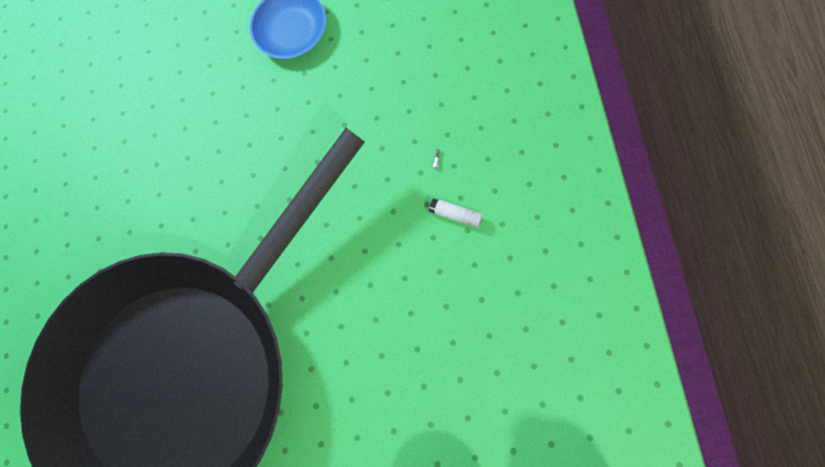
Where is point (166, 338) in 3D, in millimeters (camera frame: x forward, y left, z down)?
(567, 235, 100)

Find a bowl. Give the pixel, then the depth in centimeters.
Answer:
(287, 26), 63.3 centimeters

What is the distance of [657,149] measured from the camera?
1.174 metres

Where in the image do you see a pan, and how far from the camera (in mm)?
(166,356), 563 mm

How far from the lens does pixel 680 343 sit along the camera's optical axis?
114.0 centimetres

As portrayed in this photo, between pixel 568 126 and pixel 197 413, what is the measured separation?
0.445 metres

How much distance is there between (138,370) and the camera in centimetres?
56.2

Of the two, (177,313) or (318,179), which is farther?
(177,313)

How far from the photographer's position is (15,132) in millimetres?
643

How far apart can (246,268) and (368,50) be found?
262mm

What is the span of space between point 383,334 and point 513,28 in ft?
1.103

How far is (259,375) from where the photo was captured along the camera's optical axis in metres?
0.549

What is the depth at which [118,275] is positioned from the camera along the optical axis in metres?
0.554

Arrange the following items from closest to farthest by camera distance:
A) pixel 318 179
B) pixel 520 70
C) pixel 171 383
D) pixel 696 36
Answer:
pixel 318 179, pixel 171 383, pixel 520 70, pixel 696 36

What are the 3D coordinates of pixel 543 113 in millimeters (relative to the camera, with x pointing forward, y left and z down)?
(584, -129, -119)

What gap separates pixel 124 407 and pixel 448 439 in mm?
304

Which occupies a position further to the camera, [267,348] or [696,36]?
[696,36]

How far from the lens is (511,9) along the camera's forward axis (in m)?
0.614

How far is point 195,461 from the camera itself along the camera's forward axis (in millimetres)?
537
